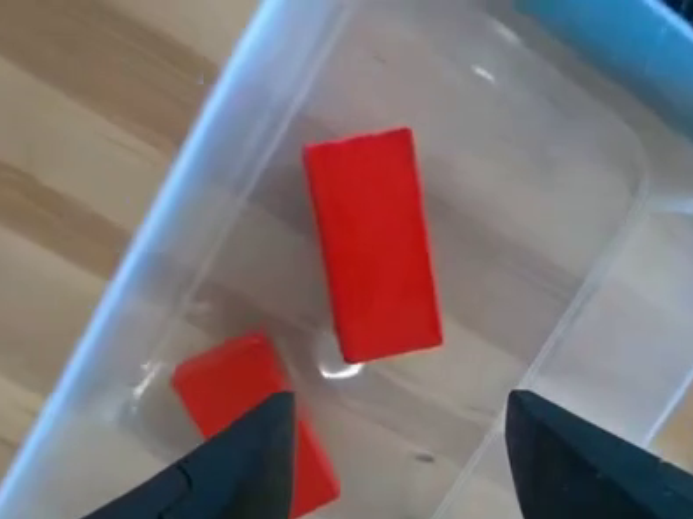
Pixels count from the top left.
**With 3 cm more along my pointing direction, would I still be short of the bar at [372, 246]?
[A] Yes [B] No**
A

